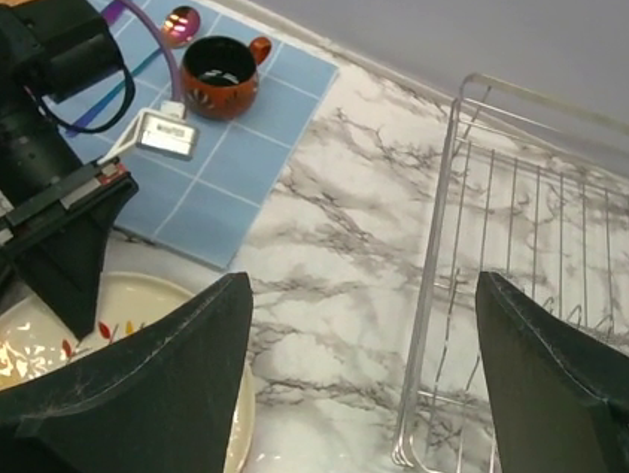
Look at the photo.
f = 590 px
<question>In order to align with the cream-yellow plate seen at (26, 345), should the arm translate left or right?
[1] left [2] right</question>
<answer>1</answer>
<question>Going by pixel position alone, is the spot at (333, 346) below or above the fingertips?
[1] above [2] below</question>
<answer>2</answer>
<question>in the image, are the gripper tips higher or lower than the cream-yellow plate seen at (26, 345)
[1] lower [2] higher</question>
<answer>2</answer>
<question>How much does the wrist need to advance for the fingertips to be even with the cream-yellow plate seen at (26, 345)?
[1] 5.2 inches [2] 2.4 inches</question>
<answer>1</answer>
